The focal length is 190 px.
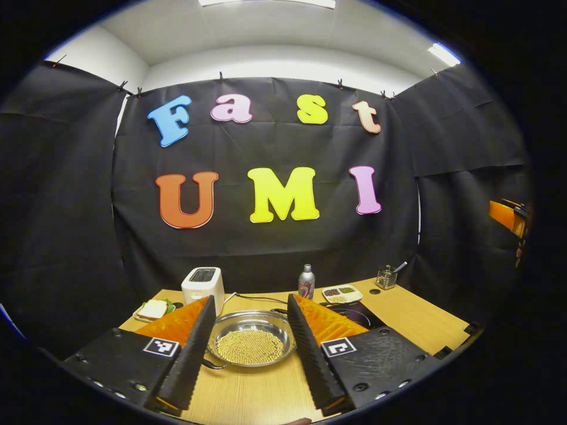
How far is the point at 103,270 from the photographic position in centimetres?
57.3

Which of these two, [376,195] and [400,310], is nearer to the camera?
[400,310]

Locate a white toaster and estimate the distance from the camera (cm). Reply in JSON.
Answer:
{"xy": [203, 282], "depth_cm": 54.9}

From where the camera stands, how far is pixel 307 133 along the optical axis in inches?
37.17

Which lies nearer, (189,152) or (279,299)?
(279,299)

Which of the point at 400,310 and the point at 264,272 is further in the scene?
the point at 264,272

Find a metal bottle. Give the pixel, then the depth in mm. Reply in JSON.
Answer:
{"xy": [306, 281], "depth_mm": 641}

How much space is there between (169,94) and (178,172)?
2.121 feet

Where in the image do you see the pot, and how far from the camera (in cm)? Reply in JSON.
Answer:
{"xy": [251, 342], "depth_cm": 41.6}

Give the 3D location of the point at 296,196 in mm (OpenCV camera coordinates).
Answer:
(64, -87, 928)

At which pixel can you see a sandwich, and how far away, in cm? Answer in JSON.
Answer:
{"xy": [153, 309], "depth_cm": 46.3}

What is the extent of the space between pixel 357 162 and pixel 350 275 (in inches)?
27.71

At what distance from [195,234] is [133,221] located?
0.368 meters

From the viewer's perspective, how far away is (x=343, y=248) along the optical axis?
3.080 ft

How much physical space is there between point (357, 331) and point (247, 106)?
3.699ft

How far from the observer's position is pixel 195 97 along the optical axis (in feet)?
2.758

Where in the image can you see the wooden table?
[411,321]

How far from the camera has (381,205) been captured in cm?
97.0

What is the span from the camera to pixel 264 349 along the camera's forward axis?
1.274ft

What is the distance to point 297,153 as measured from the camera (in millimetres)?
935

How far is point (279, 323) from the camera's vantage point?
484mm

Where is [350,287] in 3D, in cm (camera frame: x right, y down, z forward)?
(30.7, 36.7, 74.1)
